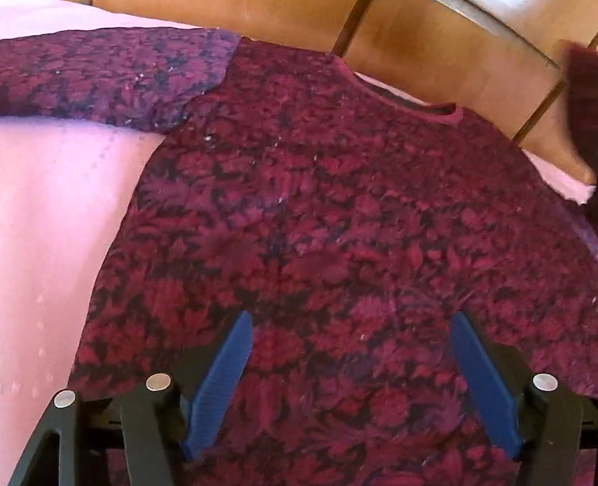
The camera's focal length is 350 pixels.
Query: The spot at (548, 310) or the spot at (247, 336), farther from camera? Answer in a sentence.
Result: Of the two, the spot at (548, 310) and the spot at (247, 336), the farther is the spot at (548, 310).
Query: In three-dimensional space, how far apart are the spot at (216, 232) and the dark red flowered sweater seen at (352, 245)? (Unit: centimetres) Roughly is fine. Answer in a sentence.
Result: The Euclidean distance from the spot at (216, 232) to the dark red flowered sweater seen at (352, 245) measures 7 centimeters.
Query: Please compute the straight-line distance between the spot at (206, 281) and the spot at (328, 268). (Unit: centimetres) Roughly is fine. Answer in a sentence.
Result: The distance separating the spot at (206, 281) and the spot at (328, 268) is roughly 6 centimeters.
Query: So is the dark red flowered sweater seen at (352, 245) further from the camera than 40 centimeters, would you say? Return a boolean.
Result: False
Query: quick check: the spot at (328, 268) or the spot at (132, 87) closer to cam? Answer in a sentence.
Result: Between the spot at (328, 268) and the spot at (132, 87), the one more in the foreground is the spot at (328, 268).
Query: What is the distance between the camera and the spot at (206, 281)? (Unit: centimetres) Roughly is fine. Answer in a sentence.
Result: In this image, the depth of the spot at (206, 281) is roughly 14 centimeters.
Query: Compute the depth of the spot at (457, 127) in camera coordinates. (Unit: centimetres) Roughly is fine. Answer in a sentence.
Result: The spot at (457, 127) is at a depth of 32 centimeters.
